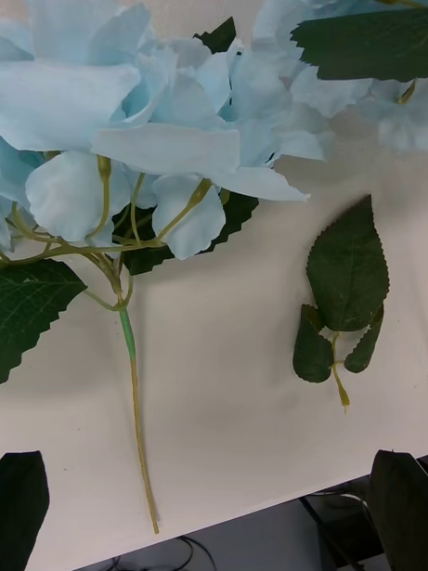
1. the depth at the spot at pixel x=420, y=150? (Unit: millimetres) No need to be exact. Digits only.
197
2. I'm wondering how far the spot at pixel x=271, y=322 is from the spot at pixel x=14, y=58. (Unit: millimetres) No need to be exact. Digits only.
170
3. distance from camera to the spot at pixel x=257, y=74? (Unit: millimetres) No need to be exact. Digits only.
117
